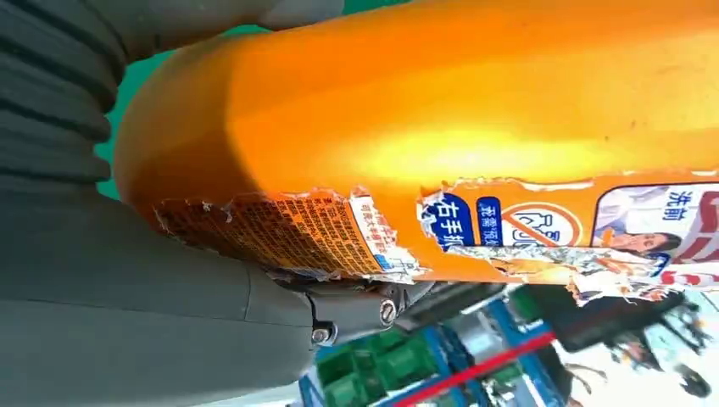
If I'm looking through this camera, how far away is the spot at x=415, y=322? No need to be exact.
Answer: The spot at x=415, y=322 sits about 778 millimetres away.
